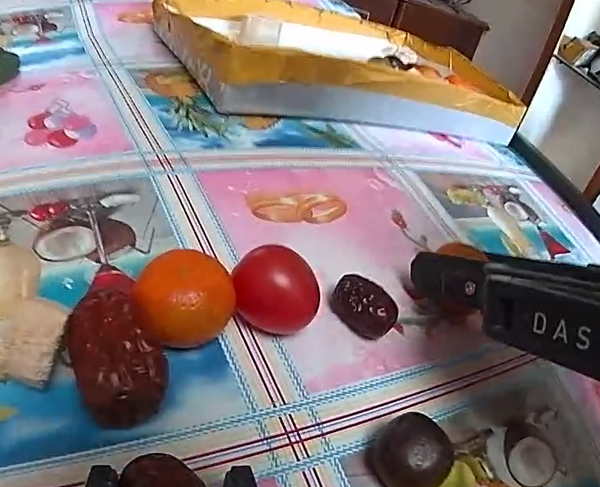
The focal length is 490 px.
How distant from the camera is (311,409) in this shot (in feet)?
0.51

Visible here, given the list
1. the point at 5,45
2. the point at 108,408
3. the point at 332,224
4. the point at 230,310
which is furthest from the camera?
the point at 5,45

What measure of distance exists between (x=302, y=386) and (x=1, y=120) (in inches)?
8.76

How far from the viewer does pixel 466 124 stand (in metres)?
0.39

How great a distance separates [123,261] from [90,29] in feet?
0.99

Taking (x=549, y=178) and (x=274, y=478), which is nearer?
(x=274, y=478)

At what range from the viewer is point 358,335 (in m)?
0.19

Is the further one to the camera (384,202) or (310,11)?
(310,11)

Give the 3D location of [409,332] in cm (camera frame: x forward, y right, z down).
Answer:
(19.9, 4.7, 3.5)

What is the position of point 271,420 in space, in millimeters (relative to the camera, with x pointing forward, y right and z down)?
(148, -8, 56)

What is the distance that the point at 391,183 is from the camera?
28.8cm

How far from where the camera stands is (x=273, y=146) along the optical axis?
280 millimetres

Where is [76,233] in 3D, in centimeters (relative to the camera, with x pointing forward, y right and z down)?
(18.4, -8.9, -0.6)

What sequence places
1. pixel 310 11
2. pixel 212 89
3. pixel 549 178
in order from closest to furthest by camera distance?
1. pixel 212 89
2. pixel 549 178
3. pixel 310 11

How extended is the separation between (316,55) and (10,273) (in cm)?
21.2

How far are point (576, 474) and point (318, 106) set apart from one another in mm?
254

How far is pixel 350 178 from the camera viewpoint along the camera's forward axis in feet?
0.91

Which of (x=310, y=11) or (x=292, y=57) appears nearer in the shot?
(x=292, y=57)

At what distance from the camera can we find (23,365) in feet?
0.39

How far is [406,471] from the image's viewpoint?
0.443 ft

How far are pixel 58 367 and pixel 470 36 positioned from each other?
170.1cm

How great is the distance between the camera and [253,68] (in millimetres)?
275

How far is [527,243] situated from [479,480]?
0.19m
